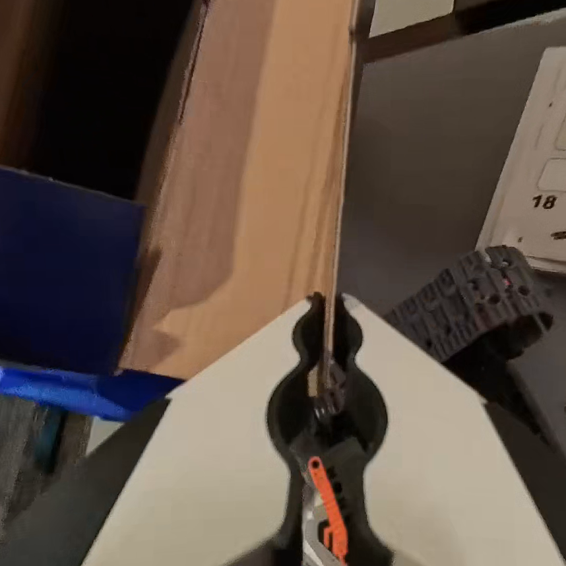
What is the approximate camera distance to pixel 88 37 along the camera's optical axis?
184mm

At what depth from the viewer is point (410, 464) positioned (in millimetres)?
77

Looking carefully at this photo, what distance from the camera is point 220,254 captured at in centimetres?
15.1

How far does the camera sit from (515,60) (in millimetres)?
308

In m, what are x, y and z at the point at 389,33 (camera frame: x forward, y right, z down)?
(0.373, 0.075, -0.162)

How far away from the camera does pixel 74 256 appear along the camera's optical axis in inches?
5.98

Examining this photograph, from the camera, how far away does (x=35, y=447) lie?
1.722 m

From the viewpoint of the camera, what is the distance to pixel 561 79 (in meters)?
0.285

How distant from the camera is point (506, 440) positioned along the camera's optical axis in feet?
0.265

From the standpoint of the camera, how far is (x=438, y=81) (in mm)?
338

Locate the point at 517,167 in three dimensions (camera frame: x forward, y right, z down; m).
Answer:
(0.284, 0.128, -0.060)
